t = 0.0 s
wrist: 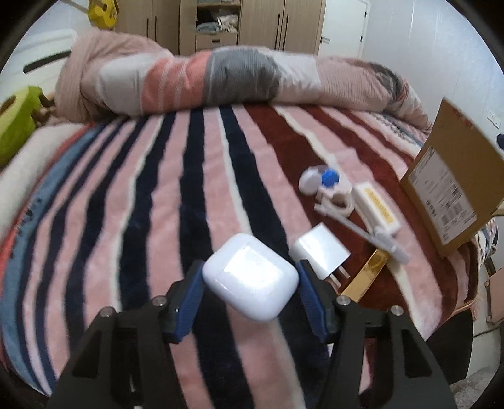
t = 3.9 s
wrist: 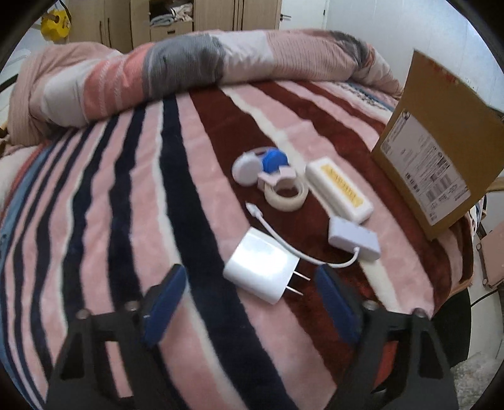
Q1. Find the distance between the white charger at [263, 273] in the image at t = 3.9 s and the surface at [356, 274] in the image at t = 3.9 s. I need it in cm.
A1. ~8.8 cm

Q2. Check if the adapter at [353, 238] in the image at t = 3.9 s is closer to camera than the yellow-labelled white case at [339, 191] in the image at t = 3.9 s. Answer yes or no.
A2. yes

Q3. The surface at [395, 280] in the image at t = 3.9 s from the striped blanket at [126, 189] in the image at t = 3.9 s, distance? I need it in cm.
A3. ~29.9 cm

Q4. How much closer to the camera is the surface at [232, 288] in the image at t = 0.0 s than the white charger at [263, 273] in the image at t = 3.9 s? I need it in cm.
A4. 2.3 cm

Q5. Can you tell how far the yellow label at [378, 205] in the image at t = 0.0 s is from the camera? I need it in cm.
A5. ~20.9 cm

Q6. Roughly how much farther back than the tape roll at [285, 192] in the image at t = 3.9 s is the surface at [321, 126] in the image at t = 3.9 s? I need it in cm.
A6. ~8.1 cm

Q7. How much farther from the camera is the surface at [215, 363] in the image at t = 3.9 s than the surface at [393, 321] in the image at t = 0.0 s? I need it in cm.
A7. 4.6 cm

